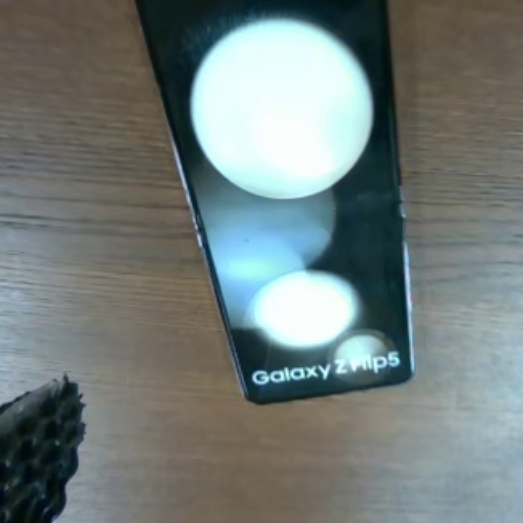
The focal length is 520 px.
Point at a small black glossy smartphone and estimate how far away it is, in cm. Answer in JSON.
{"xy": [262, 16], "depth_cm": 14.5}
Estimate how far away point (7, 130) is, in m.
0.167
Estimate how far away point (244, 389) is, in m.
0.208
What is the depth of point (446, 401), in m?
0.229
